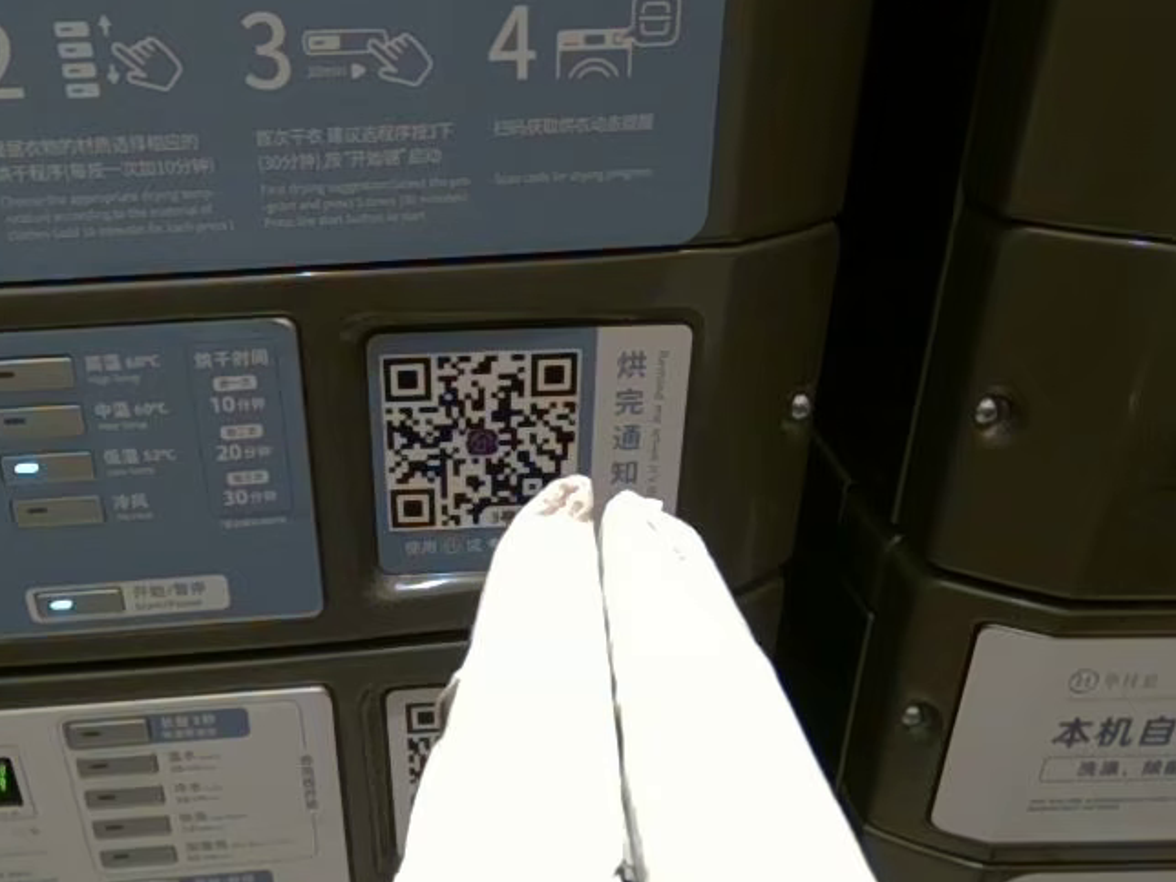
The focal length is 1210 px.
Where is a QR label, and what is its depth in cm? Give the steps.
Position in the image: (481, 420)
Edges: (371, 463), (683, 449)
Size in the image = sqrt((683 - 371)^2 + (463 - 449)^2) = 312 px
Physical size ≈ 10.1 cm
Distance = focal length * physical size / size in the image = 1210 * 10.1 / 312 = 39.2 cm
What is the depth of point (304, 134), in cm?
32.2
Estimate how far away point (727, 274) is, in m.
0.365
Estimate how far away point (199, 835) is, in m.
0.455
